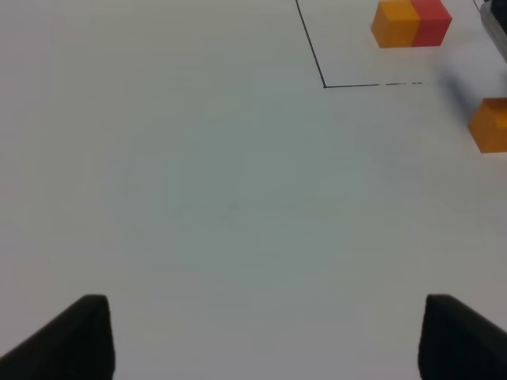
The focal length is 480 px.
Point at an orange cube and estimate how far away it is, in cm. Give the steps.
Position in the image: (394, 27)
Opposite edges: (372, 24), (419, 24)
Apparent size = 419 - 372 = 47 px
Physical size ≈ 5.6 cm
Depth = focal length × physical size / apparent size = 480 × 5.6 / 47 = 57.2 cm
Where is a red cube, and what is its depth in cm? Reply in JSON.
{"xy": [436, 17], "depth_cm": 55.7}
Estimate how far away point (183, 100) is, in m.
0.487
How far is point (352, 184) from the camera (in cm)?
43.1
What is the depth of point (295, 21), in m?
0.595
